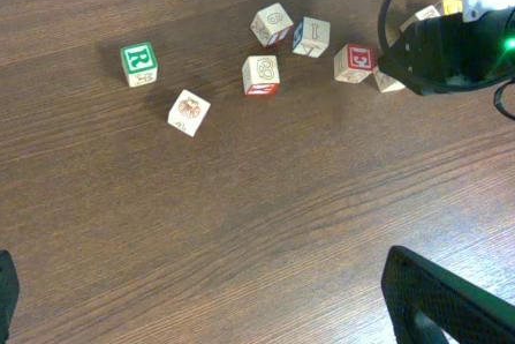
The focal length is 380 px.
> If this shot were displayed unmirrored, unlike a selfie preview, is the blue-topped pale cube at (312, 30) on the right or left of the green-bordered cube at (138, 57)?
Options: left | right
right
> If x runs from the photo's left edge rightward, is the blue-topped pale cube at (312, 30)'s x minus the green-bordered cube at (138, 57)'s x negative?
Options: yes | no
no
